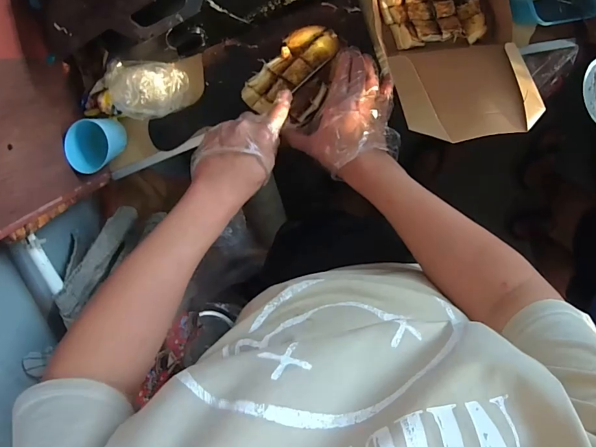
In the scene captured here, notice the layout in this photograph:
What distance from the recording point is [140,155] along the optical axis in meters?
0.58

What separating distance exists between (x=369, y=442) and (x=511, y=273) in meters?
0.23

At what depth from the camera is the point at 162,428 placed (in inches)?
8.59

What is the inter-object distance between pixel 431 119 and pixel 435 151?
0.83 metres

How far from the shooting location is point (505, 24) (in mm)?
447

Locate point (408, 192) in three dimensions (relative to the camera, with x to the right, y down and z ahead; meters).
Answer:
(0.120, -0.033, 0.422)

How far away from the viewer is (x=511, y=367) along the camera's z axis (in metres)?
0.20

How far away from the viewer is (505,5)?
43.5cm

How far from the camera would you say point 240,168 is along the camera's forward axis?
427 millimetres

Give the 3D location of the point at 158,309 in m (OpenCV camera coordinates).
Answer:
(-0.137, 0.083, 0.370)

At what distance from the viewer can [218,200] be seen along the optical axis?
417 millimetres

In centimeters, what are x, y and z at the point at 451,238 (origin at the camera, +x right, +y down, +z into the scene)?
(15.1, 1.5, 37.4)

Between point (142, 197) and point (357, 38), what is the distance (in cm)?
52.5

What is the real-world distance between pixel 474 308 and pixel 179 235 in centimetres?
29.7

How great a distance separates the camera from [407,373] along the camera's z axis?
0.25 m

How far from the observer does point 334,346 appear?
0.883ft
